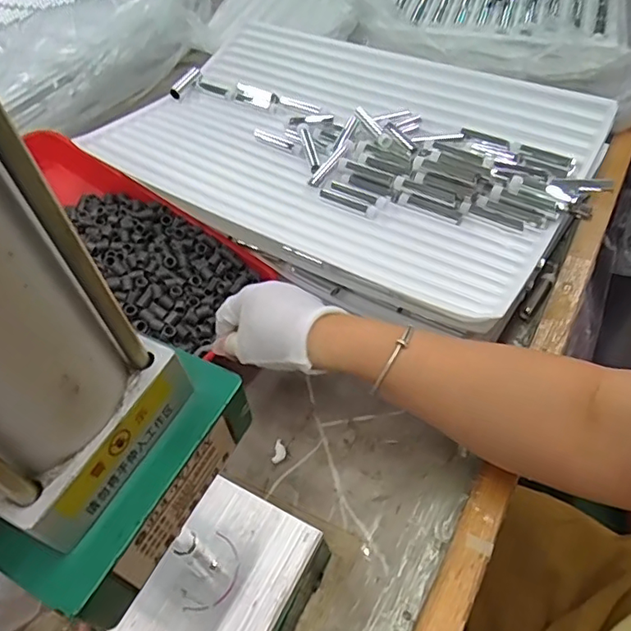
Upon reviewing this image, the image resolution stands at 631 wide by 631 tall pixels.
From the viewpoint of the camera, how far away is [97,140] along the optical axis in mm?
619

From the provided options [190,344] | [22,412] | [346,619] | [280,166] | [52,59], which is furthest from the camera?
[52,59]

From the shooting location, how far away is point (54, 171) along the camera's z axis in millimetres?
694

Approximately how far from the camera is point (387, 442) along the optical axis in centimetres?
48.1

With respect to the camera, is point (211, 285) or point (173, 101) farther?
point (173, 101)

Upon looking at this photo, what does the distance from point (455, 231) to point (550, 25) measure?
0.354 metres

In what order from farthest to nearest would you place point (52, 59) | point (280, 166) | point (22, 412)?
point (52, 59), point (280, 166), point (22, 412)

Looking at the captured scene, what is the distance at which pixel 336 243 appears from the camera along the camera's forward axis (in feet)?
1.628

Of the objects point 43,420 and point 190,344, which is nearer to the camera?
point 43,420

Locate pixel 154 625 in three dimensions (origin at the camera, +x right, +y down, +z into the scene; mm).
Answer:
(-105, 203, 364)

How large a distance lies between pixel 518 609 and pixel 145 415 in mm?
453

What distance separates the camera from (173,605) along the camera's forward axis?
14.59 inches

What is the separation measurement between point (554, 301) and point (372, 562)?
12.32 inches

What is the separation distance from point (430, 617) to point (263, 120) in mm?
530

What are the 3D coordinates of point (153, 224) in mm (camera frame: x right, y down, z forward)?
(-179, -100, 604)

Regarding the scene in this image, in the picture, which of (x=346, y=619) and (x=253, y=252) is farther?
(x=253, y=252)

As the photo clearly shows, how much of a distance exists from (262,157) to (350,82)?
163 mm

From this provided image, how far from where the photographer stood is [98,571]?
0.187 m

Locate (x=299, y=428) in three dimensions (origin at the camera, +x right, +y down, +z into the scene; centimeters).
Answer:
(-1.5, 10.3, 49.8)

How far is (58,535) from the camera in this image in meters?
0.180

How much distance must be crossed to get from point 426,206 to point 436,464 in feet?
0.784

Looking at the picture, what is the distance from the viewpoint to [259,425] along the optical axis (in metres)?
0.509

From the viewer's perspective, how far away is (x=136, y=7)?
0.880 m
